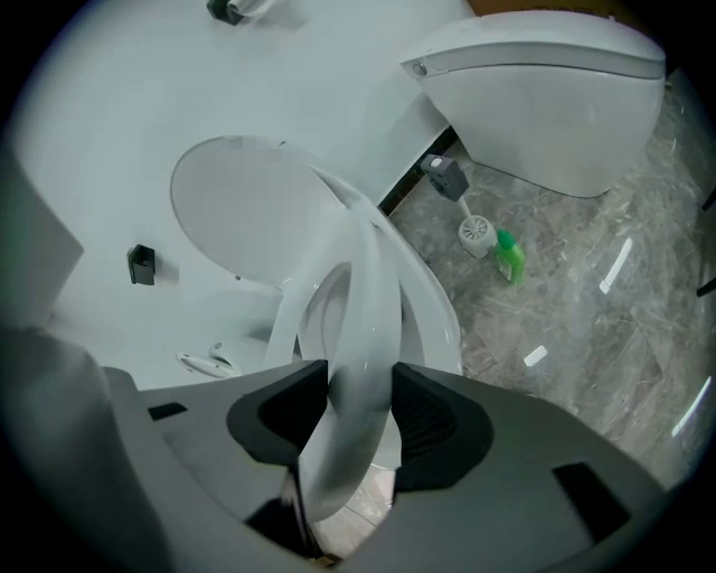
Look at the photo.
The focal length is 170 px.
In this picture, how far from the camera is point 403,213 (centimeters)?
About 78.8 centimeters.
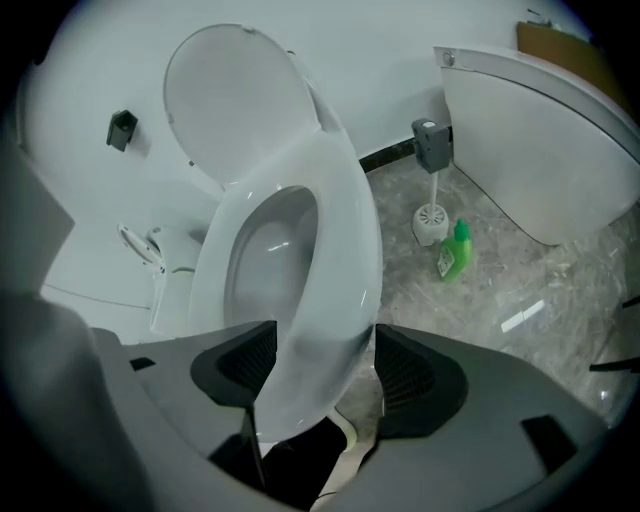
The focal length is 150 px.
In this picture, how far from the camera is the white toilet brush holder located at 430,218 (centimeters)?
About 39.8 centimeters.
